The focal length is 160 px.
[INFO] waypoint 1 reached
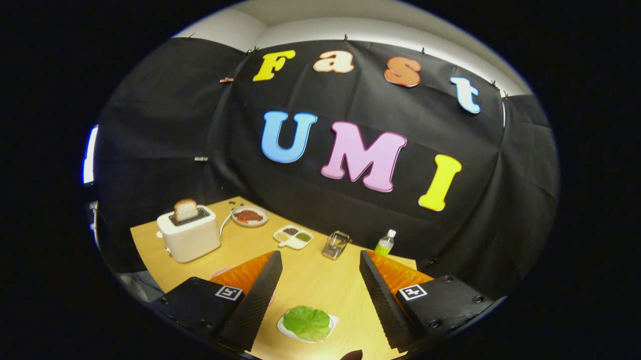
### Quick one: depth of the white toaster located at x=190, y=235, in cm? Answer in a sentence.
The white toaster located at x=190, y=235 has a depth from the camera of 34.6 centimeters.

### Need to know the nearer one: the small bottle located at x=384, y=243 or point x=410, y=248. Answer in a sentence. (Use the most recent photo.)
Out of the small bottle located at x=384, y=243 and point x=410, y=248, closest to the camera is the small bottle located at x=384, y=243.

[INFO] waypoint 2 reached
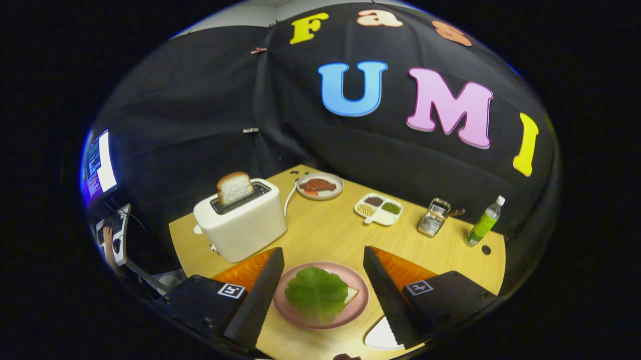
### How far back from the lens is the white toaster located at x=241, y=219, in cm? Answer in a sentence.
The depth of the white toaster located at x=241, y=219 is 30.9 centimeters.

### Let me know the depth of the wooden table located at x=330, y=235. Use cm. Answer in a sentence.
Measured from the camera, the wooden table located at x=330, y=235 is 44.7 centimeters away.

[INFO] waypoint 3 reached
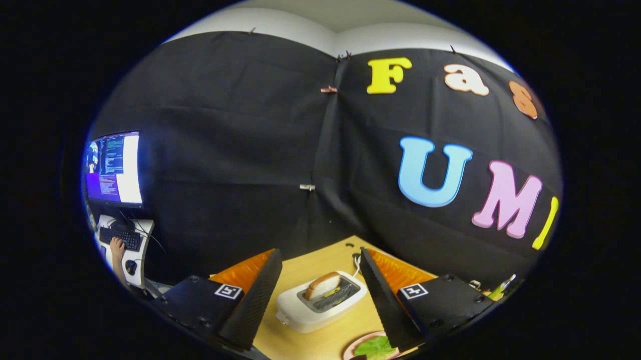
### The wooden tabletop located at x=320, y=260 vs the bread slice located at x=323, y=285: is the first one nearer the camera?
nope

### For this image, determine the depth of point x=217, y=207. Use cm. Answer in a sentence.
The z-distance from the camera to point x=217, y=207 is 65.0 centimeters.

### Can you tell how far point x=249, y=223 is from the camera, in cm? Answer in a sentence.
The depth of point x=249, y=223 is 77.7 centimeters.

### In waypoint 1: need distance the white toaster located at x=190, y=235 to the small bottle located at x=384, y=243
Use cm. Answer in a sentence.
The vector from the white toaster located at x=190, y=235 to the small bottle located at x=384, y=243 has a length of 66.1 centimeters.

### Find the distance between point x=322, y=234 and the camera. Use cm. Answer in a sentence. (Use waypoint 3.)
Relative to the camera, point x=322, y=234 sits at a depth of 102.7 centimeters.

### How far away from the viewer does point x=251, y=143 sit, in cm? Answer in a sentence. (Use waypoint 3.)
The estimated depth of point x=251, y=143 from the camera is 69.5 centimeters.

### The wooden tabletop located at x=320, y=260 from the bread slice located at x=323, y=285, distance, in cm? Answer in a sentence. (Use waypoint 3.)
The distance from the wooden tabletop located at x=320, y=260 to the bread slice located at x=323, y=285 is 36.1 centimeters.

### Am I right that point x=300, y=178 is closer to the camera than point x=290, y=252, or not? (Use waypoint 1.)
nope

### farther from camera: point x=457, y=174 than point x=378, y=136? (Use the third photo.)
nope

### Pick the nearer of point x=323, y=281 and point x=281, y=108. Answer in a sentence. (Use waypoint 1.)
Of point x=323, y=281 and point x=281, y=108, the shallower in depth is point x=323, y=281.

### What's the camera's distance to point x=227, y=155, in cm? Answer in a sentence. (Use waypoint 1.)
The distance from the camera to point x=227, y=155 is 96.8 centimeters.

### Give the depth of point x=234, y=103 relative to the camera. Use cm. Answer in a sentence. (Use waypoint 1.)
The picture puts point x=234, y=103 at a depth of 87.6 centimeters.

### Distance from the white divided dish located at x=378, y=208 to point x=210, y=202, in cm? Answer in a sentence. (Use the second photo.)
The straight-line distance between point x=210, y=202 and the white divided dish located at x=378, y=208 is 51.2 centimeters.

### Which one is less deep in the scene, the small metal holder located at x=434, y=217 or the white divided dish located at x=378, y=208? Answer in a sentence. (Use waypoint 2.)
Weighing the small metal holder located at x=434, y=217 against the white divided dish located at x=378, y=208 for camera distance, the nearer is the small metal holder.

